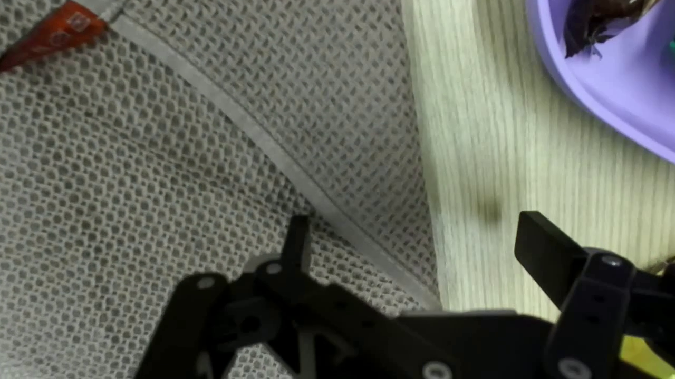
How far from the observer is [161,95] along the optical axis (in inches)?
6.00

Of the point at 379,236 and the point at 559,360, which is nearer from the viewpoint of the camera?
the point at 559,360

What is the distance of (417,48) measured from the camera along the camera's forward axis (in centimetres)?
15.5

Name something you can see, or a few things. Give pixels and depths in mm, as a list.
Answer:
- taupe woven cloth (174, 226): 167 mm
- red tag (68, 33): 137 mm
- pale wood-grain table (479, 141): 166 mm

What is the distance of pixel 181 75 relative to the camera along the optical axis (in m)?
0.15

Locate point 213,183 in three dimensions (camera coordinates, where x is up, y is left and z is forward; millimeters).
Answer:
(0, 54, 162)

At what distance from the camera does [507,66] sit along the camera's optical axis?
0.16 metres

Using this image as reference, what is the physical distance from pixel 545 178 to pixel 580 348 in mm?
114

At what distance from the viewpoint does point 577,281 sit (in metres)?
0.10

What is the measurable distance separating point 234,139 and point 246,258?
0.05 m

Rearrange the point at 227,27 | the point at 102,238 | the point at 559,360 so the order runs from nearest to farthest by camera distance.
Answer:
the point at 559,360, the point at 227,27, the point at 102,238

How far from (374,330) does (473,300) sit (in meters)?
0.12

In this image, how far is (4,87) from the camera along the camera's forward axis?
0.15 metres

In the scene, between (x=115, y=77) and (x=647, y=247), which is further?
(x=647, y=247)

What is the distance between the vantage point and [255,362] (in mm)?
189

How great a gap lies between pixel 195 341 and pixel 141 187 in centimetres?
9.9

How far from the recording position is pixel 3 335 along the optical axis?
180 mm

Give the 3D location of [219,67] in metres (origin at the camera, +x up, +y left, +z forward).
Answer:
(0.045, 0.046, 0.146)
